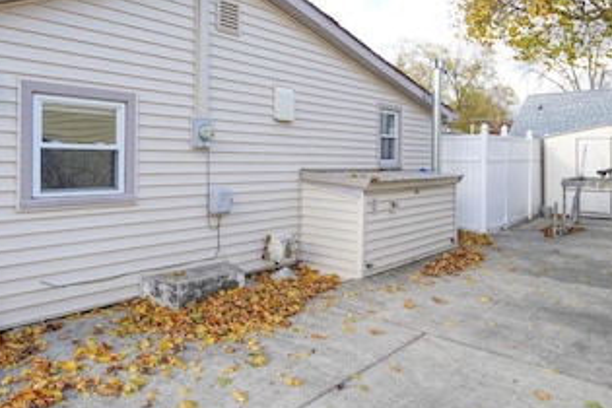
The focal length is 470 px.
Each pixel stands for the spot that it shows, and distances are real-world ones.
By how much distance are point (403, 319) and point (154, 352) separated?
259 cm

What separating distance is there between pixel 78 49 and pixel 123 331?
2.83 meters

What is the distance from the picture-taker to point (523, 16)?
46.3ft

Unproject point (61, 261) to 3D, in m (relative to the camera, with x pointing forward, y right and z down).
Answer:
(4.42, -2.47, 0.58)

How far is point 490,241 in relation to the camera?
34.0ft

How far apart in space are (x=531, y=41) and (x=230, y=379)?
14.2m

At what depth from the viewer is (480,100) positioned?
110 feet

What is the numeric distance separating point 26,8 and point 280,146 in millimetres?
3888

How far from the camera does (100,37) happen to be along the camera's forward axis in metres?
4.55

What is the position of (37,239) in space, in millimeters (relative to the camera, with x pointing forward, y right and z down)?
(4206, -2603, 351)

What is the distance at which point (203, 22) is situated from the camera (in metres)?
5.59

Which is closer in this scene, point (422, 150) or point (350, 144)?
point (350, 144)

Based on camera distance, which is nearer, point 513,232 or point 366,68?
point 366,68

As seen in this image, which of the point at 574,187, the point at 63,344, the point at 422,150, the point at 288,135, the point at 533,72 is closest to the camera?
the point at 63,344

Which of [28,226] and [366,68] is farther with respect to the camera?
[366,68]

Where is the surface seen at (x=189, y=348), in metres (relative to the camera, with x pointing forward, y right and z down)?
(4.14, -1.06, 1.25)

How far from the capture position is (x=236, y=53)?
614 cm

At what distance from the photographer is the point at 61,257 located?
4421 mm

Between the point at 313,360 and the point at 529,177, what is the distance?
1179 cm

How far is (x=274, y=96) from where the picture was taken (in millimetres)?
6736

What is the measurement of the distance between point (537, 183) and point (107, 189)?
13.1 meters

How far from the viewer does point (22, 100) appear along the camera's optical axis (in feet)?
12.9

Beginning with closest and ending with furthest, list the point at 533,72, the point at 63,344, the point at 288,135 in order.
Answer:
the point at 63,344 < the point at 288,135 < the point at 533,72
